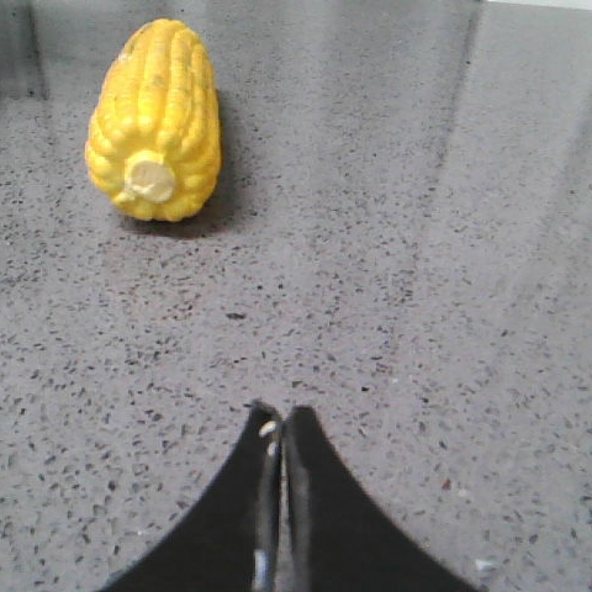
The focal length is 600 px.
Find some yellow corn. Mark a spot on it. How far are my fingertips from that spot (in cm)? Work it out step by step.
Where the fingertips would meet: at (290, 446), depth ≈ 11.7 cm
Yellow corn: at (152, 148), depth ≈ 21.0 cm
Forward = object depth − fingertip depth = 21.0 − 11.7 = 9.3 cm
Right of the fingertips ≈ -4.8 cm
Down from the fingertips ≈ -7.8 cm
Distance = √(forward² + right² + down²) = √(9.3² + (-4.8)² + (-7.8)²) = 13.1 cm
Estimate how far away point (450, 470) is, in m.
0.16
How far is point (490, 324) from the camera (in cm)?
20.7
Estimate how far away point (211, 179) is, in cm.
22.6
